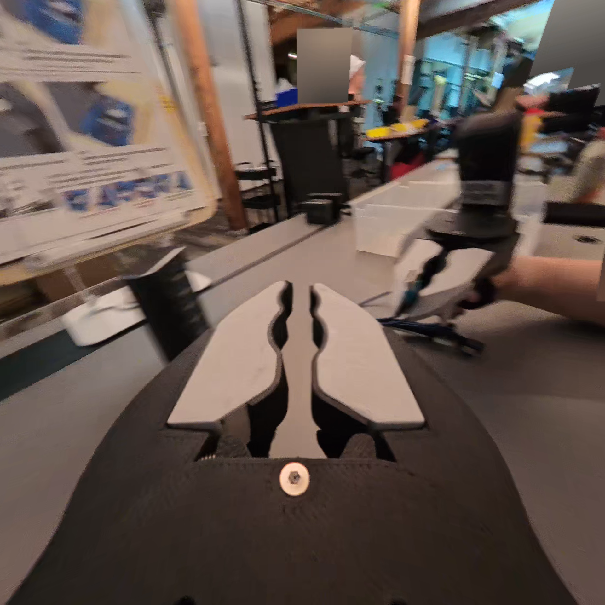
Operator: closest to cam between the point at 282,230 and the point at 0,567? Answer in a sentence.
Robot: The closer one is the point at 0,567.
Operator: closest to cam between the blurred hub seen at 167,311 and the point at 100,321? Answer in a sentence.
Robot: The closer one is the blurred hub seen at 167,311.
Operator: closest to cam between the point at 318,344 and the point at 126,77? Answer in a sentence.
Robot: The closer one is the point at 318,344.
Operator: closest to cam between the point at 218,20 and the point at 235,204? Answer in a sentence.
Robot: The closer one is the point at 235,204.
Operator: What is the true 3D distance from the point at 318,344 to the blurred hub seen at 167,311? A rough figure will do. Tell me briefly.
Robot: Approximately 13 cm.
